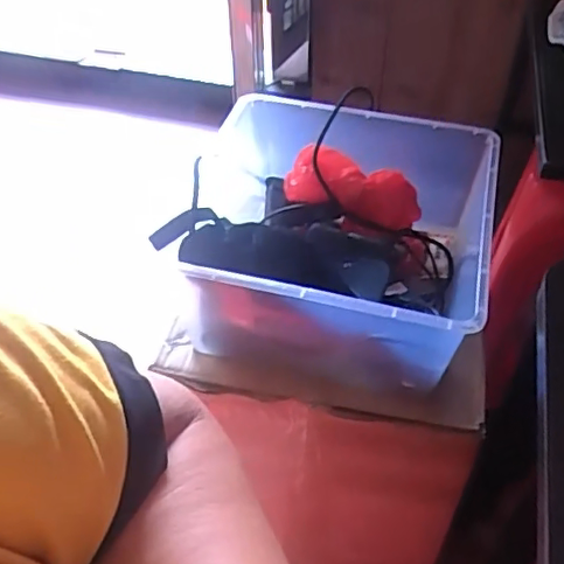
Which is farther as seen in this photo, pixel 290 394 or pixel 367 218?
pixel 367 218

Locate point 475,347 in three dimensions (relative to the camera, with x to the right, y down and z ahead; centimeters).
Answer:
(19.7, 6.6, 65.3)

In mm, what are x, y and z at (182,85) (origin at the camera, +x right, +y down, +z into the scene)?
(-288, -578, 1917)

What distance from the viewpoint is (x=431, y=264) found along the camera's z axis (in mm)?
760

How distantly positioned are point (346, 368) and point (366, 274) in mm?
98

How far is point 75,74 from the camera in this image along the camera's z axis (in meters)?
1.941

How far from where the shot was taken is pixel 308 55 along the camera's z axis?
1.873 metres

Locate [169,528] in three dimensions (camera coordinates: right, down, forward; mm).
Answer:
(-43, 95, 261)

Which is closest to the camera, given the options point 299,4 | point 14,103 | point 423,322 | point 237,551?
point 237,551

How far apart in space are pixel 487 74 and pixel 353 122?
2.638 feet

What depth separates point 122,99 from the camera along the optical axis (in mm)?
1978

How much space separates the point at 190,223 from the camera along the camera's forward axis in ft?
1.906

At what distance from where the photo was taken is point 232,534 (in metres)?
0.262

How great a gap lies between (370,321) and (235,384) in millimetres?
179

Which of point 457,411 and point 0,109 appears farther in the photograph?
point 0,109

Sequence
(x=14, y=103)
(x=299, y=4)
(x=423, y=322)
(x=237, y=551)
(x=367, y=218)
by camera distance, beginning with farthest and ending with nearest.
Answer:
(x=14, y=103)
(x=299, y=4)
(x=367, y=218)
(x=423, y=322)
(x=237, y=551)

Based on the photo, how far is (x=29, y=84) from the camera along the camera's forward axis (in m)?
1.971

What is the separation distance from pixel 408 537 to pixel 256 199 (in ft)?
1.503

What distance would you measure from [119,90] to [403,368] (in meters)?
1.632

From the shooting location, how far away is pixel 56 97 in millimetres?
1991

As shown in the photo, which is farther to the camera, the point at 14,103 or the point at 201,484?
the point at 14,103

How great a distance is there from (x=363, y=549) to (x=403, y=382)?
0.313 metres

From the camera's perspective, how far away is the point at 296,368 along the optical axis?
0.643m
